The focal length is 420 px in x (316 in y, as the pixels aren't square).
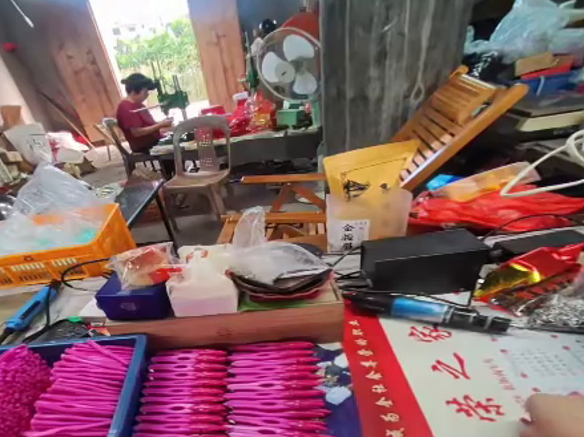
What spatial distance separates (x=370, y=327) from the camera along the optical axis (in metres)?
0.639

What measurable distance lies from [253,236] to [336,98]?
1.484 meters

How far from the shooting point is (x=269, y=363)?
0.528 m

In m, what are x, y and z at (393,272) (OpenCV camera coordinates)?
(0.148, 0.109, 0.664)

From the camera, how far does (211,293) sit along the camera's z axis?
0.532 m

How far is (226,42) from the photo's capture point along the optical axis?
19.706 feet

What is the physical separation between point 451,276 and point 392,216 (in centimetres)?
28.5

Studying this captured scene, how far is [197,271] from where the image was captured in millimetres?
530

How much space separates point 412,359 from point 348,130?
1501mm

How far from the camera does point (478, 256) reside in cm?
71.1

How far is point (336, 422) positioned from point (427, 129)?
4.604 ft

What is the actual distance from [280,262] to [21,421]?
452 millimetres

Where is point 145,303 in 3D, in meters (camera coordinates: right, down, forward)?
(-0.194, 0.146, 0.531)

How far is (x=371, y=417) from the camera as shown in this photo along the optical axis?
1.490 feet

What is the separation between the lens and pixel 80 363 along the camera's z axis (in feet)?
1.531

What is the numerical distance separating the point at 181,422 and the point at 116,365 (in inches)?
5.66

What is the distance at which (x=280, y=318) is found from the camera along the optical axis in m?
0.565

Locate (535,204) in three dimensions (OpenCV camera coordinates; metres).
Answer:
(0.436, -0.015, 0.937)
